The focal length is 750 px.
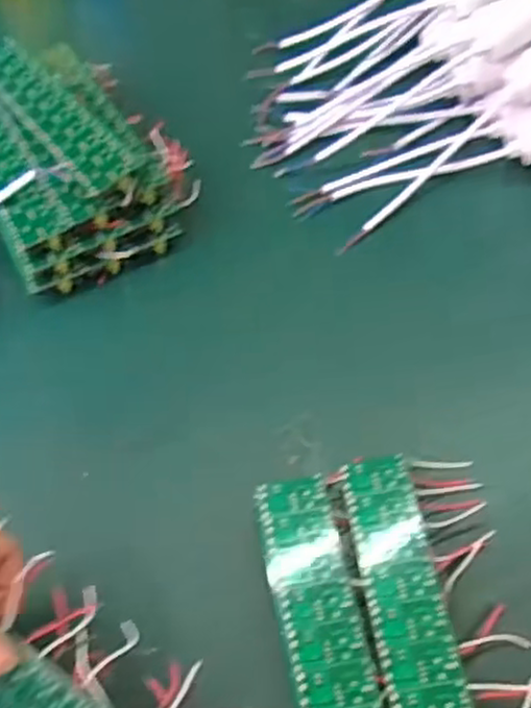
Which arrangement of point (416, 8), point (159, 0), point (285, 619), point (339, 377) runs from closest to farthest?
point (285, 619)
point (339, 377)
point (416, 8)
point (159, 0)

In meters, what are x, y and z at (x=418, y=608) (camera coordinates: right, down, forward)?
(0.075, 0.124, 0.353)

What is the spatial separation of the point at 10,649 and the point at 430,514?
224 millimetres

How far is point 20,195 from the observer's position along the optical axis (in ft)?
1.748

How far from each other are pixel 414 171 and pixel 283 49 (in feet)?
0.707

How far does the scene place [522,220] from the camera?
526mm

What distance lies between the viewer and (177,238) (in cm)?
54.8

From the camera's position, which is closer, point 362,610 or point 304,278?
point 362,610

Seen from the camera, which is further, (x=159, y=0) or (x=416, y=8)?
(x=159, y=0)

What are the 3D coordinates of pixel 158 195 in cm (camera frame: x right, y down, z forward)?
(-7.4, -10.9, 53.2)

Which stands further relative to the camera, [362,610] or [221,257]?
[221,257]

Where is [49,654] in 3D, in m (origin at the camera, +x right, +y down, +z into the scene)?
(-0.094, 0.132, 0.321)

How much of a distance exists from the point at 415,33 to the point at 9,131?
34.3 centimetres

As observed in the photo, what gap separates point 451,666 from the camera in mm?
334

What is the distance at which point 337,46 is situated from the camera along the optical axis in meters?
0.679

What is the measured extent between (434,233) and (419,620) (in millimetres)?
282

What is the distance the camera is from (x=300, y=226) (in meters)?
0.543

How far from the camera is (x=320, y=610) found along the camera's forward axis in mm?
356

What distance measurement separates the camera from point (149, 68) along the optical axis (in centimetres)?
89.3

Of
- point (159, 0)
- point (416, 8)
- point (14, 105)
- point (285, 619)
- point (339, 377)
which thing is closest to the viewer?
point (285, 619)

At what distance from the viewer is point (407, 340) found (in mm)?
501

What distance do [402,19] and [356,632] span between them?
53.4 centimetres

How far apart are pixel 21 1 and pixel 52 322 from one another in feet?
1.604
